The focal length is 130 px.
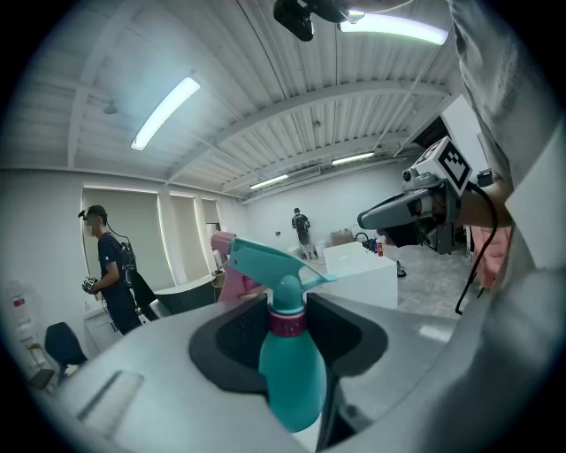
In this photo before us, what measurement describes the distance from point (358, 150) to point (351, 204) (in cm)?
171.6

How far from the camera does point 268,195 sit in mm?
4614

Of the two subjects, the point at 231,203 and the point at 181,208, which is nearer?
the point at 181,208

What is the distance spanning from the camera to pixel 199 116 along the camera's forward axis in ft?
4.222

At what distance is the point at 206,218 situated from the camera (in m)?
3.554

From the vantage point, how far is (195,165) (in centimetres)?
237.7

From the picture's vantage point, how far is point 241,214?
5019 mm

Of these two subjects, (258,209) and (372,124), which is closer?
(372,124)

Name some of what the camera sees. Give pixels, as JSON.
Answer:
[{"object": "bottle", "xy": [292, 380]}]

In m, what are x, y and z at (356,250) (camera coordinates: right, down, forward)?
(1.176, 0.388, 1.992)

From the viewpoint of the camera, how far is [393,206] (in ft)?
0.470

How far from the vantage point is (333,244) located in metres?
3.990

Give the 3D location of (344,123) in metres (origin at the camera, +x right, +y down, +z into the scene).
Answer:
(1.171, -2.025, 2.084)

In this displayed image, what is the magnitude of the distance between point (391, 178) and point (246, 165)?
461.0cm

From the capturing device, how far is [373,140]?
252.4 cm

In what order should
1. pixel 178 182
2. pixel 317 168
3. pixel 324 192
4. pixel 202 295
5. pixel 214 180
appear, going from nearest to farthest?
pixel 202 295 < pixel 178 182 < pixel 214 180 < pixel 317 168 < pixel 324 192

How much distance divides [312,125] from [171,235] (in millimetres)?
3510

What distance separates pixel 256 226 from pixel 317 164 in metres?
3.141
